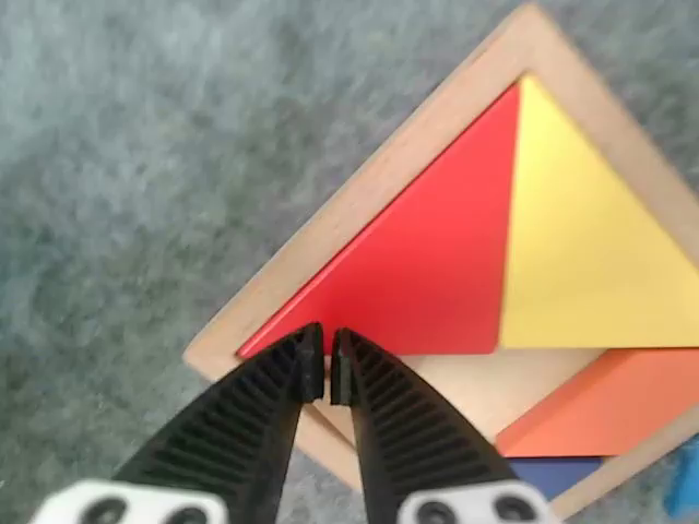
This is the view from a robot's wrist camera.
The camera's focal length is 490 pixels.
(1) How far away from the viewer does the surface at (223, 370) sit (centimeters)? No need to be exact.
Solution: 14 cm
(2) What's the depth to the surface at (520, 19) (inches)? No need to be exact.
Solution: 4 in
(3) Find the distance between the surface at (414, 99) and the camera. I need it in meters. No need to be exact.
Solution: 0.12 m
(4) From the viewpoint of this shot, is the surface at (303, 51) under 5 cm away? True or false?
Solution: false
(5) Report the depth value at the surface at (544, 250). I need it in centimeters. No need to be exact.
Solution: 12 cm
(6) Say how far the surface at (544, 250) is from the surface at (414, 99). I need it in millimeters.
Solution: 49 mm
